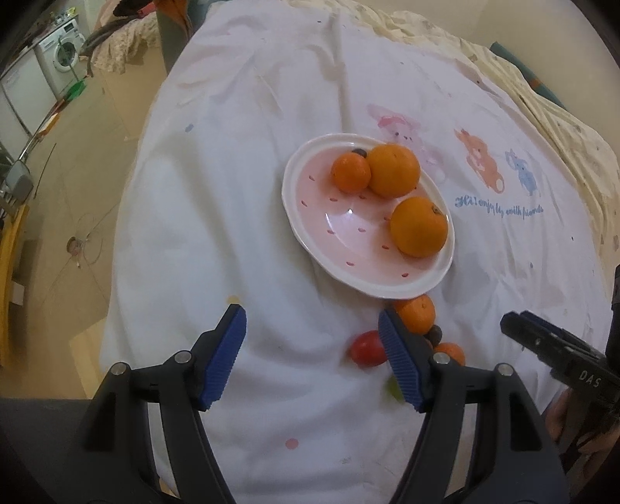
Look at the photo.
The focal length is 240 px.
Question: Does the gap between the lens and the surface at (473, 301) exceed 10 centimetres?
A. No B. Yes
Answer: B. Yes

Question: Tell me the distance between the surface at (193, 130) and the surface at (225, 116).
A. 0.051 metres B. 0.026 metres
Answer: A. 0.051 metres

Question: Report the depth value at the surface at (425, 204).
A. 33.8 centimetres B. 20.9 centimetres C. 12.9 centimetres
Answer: B. 20.9 centimetres

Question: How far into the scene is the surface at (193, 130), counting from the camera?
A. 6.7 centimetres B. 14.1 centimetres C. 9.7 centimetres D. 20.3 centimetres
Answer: D. 20.3 centimetres

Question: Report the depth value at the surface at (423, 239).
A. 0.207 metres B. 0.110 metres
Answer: A. 0.207 metres

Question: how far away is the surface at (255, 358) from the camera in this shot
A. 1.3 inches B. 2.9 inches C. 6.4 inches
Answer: C. 6.4 inches

